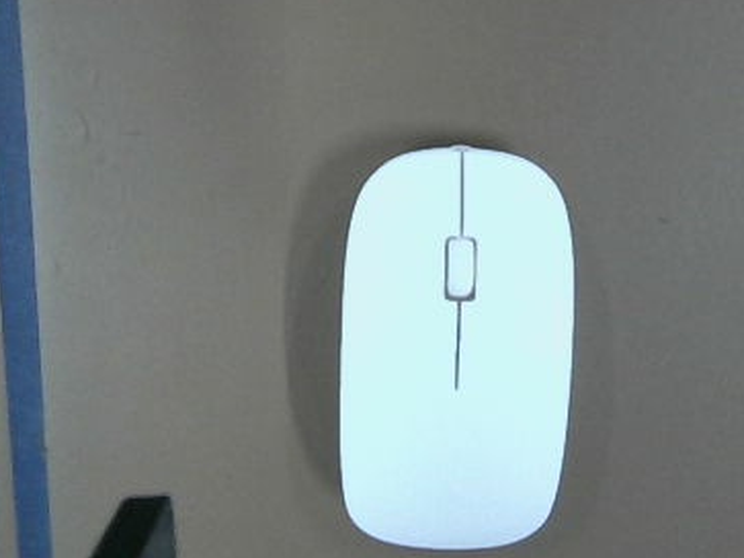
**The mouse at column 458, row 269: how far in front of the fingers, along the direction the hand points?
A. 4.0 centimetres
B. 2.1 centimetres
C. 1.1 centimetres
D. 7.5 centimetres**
D.

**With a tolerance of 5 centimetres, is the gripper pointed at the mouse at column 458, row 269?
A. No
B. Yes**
B.

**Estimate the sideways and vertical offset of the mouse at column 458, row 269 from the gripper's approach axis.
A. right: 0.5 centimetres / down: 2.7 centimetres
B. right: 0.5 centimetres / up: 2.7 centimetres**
B.

